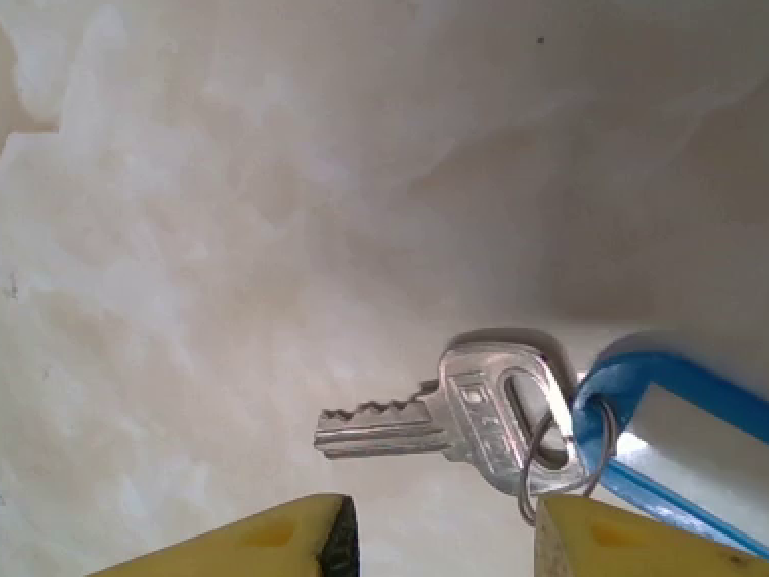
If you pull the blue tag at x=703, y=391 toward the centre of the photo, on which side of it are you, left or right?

Left.

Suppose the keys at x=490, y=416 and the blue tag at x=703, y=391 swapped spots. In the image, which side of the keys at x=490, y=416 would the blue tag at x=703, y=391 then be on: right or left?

Left.

